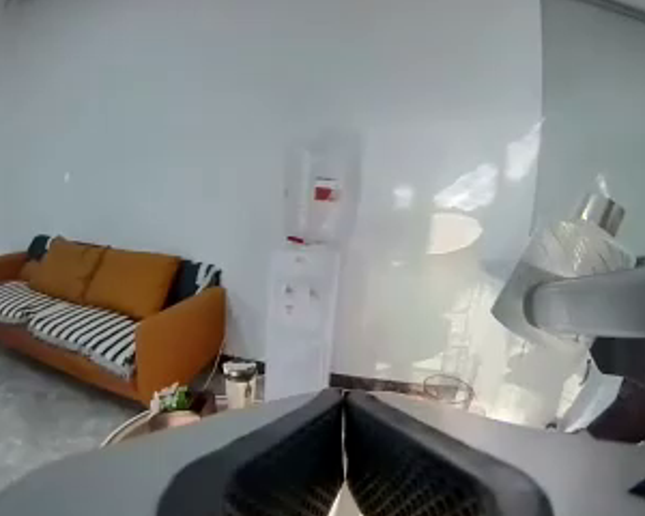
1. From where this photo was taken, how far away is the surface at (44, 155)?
76.0 in
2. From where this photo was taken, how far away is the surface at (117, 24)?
66.5 in
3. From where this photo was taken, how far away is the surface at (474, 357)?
63.3 in
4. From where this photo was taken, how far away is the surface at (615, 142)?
56.4 in
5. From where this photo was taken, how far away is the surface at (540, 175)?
60.3 in
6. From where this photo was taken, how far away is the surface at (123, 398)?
59.7 in
